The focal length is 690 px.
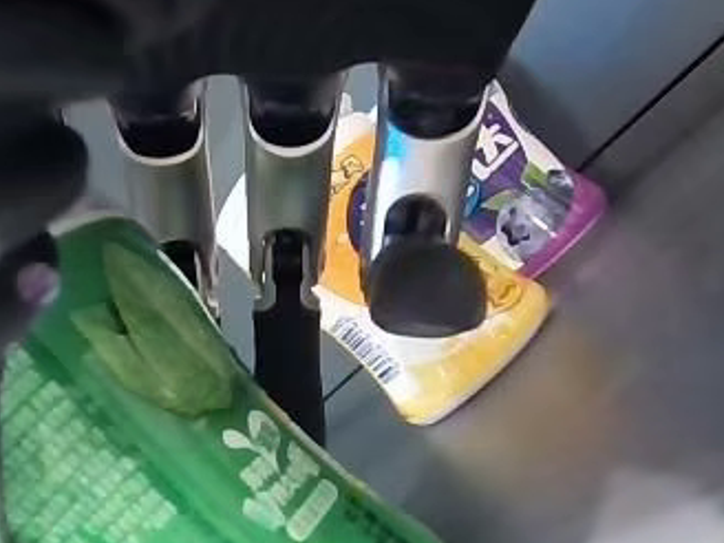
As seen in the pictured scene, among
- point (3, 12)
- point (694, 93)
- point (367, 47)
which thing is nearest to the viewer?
point (3, 12)

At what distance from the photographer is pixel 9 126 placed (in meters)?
0.06

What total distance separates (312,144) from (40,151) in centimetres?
8.2

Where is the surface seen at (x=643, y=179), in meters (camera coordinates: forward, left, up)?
(0.313, -0.108, 0.034)

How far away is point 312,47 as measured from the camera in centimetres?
9.0

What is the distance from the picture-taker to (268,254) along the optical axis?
0.494 feet

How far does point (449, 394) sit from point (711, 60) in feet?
0.53

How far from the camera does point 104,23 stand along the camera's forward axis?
0.06 m

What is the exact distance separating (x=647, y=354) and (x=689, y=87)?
0.15 m

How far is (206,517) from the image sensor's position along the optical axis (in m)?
0.10

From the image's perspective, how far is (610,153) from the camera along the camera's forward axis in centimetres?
32.3

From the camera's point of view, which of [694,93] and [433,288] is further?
[694,93]

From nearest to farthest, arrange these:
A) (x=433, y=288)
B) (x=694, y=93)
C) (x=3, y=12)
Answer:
1. (x=3, y=12)
2. (x=433, y=288)
3. (x=694, y=93)

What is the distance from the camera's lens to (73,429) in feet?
0.33

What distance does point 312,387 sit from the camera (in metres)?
0.15

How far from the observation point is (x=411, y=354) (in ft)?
0.80

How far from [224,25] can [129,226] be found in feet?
0.16

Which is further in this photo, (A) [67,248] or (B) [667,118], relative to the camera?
(B) [667,118]

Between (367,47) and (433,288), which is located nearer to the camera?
(367,47)

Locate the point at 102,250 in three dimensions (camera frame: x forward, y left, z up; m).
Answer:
(0.111, 0.043, 0.004)

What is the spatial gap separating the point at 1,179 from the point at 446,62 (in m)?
0.06

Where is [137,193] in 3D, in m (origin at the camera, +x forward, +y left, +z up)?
(0.148, 0.048, 0.017)

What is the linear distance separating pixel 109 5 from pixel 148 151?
0.260 feet
